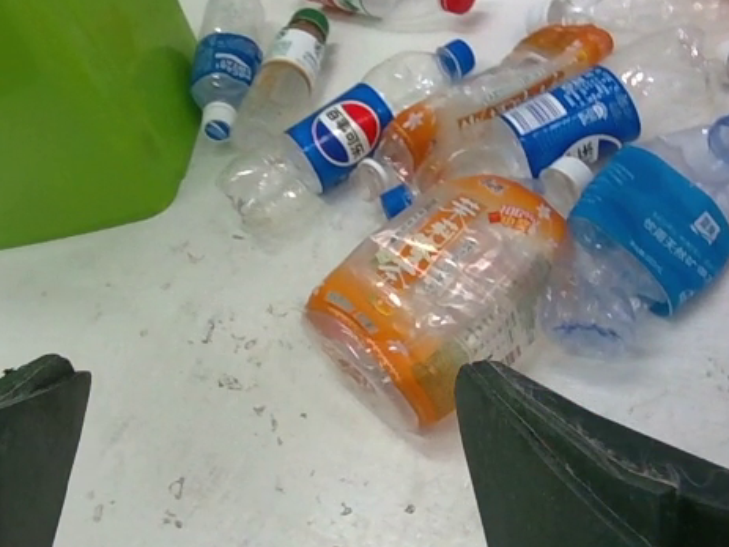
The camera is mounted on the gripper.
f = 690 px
gap between jaw tips and the bottle at x=651, y=219 (inches)? A rough figure will do. Answer in JSON.
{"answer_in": 12}

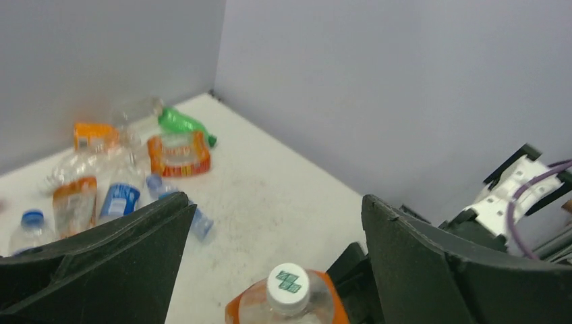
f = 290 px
gap between jaw tips and the orange juice bottle at x=291, y=298 (inches)? A rough figure will do. Answer in JSON.
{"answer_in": 3}

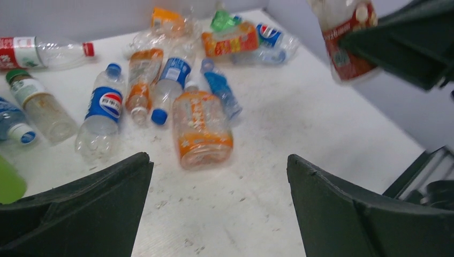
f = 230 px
gap between jaw tips and the orange juice bottle at x=202, y=133 (inches)? A rough figure will do. Answer in JSON.
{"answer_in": 11}

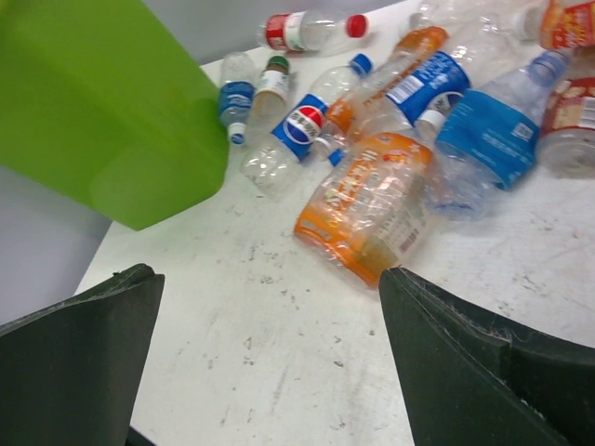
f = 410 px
gap between jaw tips and the bottle at x=278, y=152 (inches)? A rough figure will do. Answer in JSON.
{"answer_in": 16}

